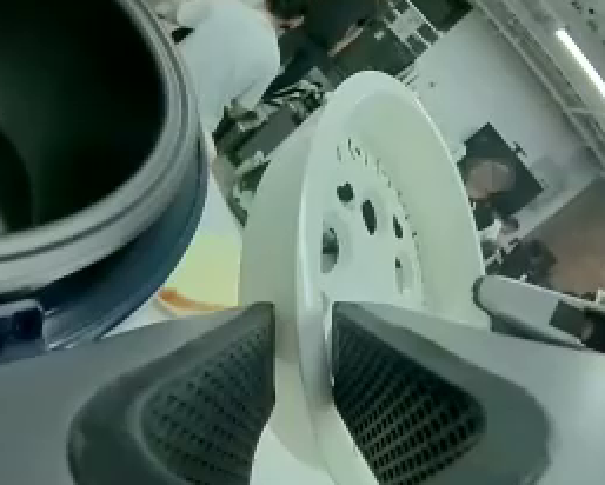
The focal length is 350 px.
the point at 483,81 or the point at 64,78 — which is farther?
the point at 483,81

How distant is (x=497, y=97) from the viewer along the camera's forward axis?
4.040 m

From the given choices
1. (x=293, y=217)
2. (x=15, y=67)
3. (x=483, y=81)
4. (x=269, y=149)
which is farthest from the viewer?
(x=483, y=81)

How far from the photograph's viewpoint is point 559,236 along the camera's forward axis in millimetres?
4130

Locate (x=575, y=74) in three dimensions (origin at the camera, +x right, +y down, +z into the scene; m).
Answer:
(3.194, -1.719, 3.166)

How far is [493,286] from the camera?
233 mm

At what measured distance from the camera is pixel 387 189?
210 mm

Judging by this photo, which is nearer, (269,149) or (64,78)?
(64,78)

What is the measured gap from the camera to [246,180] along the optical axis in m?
1.791

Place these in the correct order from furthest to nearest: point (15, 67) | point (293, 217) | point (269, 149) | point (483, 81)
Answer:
point (483, 81) > point (269, 149) > point (15, 67) > point (293, 217)

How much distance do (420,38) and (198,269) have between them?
15.593 ft

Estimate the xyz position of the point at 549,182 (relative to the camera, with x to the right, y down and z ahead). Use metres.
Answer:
(3.426, -0.645, 4.342)

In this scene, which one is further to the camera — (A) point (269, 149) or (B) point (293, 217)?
(A) point (269, 149)

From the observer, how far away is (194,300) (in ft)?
1.193

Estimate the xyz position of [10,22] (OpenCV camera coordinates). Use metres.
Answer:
(-0.199, -0.131, 0.165)

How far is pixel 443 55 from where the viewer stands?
3.990 meters

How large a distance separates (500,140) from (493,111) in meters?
0.395

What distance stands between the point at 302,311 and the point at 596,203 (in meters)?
5.438

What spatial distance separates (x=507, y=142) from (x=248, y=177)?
157.81 inches

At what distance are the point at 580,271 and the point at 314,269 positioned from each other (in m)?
4.601

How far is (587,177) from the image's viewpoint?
164.95 inches

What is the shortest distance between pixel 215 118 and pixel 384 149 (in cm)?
144.8

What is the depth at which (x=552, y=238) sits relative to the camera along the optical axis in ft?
13.824
